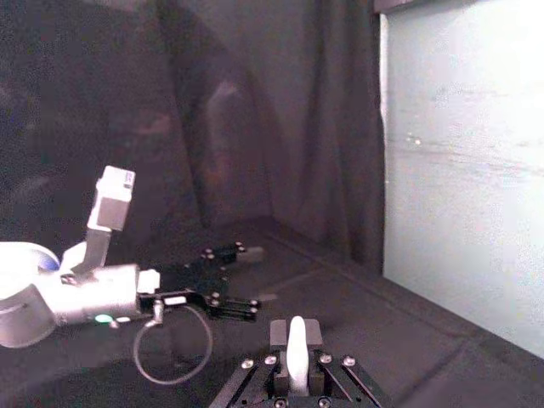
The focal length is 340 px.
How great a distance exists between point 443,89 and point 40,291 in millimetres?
786

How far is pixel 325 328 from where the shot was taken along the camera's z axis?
467 mm

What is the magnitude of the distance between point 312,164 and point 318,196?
0.299ft

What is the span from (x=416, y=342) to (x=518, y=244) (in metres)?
0.395

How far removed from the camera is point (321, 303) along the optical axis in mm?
520

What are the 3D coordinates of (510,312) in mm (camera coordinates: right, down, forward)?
(506, 229, 703)

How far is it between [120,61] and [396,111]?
64.0 cm

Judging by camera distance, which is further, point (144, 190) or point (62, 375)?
point (144, 190)

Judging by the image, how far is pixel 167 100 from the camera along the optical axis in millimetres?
739

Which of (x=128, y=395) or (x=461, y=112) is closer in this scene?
(x=128, y=395)

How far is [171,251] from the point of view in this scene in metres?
0.761

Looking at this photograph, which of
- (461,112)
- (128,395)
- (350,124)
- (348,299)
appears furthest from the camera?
(350,124)

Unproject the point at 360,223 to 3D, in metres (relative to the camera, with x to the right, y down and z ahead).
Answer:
(0.245, 0.051, 0.920)

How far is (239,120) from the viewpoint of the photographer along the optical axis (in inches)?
32.26

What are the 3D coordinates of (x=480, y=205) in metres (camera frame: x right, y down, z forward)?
(0.443, 0.002, 0.704)

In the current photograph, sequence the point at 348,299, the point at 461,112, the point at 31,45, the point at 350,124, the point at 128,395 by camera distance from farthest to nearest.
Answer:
the point at 350,124 → the point at 461,112 → the point at 31,45 → the point at 348,299 → the point at 128,395

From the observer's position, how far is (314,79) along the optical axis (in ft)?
2.678

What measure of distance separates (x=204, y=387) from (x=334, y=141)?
65.2 cm

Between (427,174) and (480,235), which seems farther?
(427,174)

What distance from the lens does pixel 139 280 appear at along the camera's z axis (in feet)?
1.230

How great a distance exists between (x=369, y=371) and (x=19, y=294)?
1.244ft

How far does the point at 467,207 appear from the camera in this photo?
2.398ft

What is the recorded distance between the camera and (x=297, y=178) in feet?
2.930
